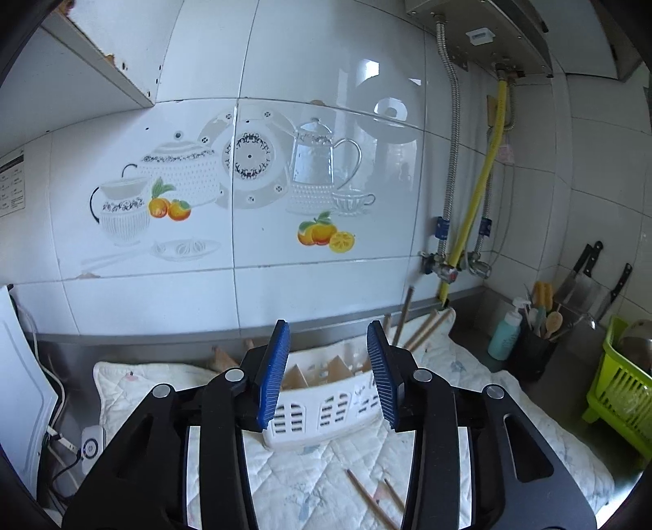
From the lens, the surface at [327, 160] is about 36.2 centimetres away.
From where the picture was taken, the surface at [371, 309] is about 49.7 centimetres away.
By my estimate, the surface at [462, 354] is 51.8 centimetres from the camera.
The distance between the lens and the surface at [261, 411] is 6.8 centimetres.
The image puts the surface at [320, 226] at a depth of 39.4 centimetres.
